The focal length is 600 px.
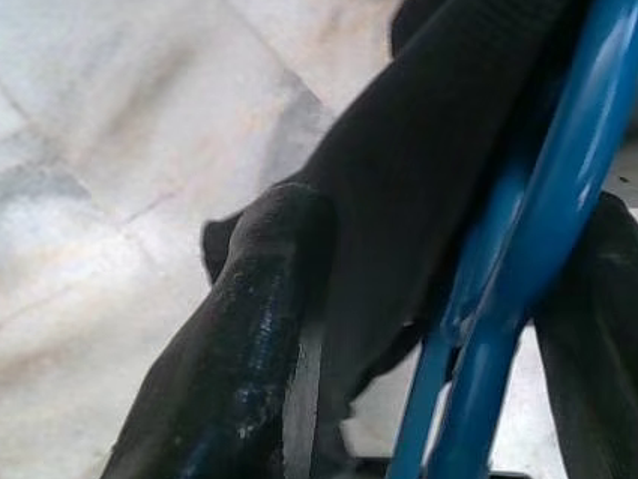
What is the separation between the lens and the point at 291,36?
86.7 centimetres

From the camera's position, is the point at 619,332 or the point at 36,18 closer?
the point at 619,332

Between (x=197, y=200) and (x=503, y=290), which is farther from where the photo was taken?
(x=197, y=200)

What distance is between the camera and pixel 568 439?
0.234 feet

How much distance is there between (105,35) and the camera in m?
0.848

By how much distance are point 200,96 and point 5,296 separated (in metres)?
0.344

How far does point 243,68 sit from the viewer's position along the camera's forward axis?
84.8 cm

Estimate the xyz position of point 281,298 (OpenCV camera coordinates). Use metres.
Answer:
(-0.004, 0.007, 0.068)

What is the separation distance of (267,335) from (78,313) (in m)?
0.747

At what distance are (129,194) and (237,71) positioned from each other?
225 mm

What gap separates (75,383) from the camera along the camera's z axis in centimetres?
73.2

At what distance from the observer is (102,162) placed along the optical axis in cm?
80.1

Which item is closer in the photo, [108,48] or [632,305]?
[632,305]

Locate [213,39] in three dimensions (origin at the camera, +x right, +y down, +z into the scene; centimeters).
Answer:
(-14.8, -28.3, 85.5)

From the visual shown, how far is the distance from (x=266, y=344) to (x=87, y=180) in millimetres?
791

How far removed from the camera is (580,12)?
0.231ft

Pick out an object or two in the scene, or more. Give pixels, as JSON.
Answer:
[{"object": "blue hanger", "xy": [560, 215]}]

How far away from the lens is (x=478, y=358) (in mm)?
78
